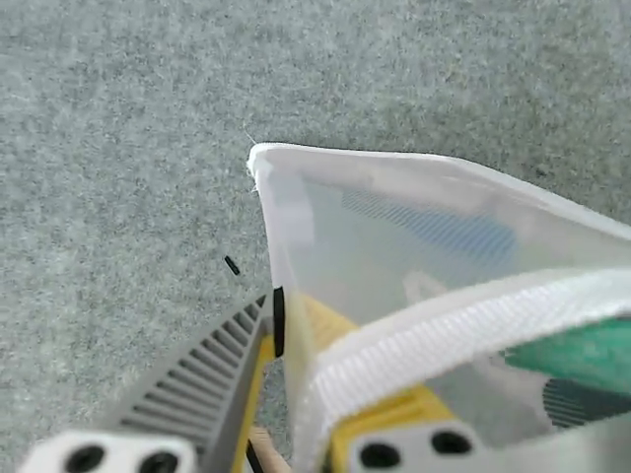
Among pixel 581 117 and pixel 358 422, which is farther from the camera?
pixel 581 117

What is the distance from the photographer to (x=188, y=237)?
0.262 metres

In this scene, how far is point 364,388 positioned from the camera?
0.279 feet

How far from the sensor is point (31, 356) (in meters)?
0.251

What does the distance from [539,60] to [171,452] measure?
31.4 centimetres

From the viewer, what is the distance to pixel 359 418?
8.1cm

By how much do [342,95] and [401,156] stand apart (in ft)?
0.170

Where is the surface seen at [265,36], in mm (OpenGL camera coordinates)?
(-23, 114, -264)

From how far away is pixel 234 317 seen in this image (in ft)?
0.376

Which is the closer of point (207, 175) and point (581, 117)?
point (207, 175)

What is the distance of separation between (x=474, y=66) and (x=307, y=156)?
0.398 ft

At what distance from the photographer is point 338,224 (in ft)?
0.796

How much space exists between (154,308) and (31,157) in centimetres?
10.7

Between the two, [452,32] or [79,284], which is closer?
[79,284]

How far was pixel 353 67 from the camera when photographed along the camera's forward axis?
0.272 meters

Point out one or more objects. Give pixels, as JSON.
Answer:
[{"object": "pouch", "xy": [394, 237]}]

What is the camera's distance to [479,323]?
0.092 metres

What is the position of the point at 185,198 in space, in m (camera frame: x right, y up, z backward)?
(-0.069, 0.019, -0.261)
